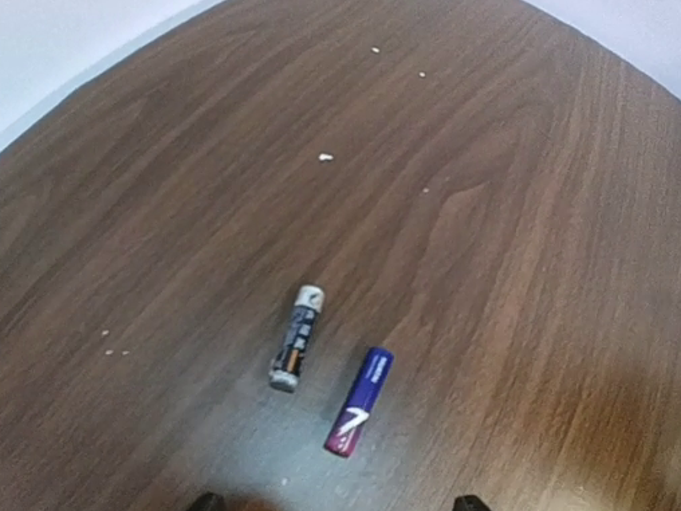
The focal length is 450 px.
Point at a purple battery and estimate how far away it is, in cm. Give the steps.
Location: (345, 432)
Endpoints: (336, 454), (384, 351)
Size in pixels = √((384 − 336)² + (454 − 351)²) = 114 px
True size ≈ 4.3 cm
Depth = focal length × true size / size in pixels = 450 × 4.3 / 114 = 17.0 cm
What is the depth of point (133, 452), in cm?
15.0
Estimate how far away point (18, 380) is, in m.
0.15
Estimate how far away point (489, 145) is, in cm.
24.7
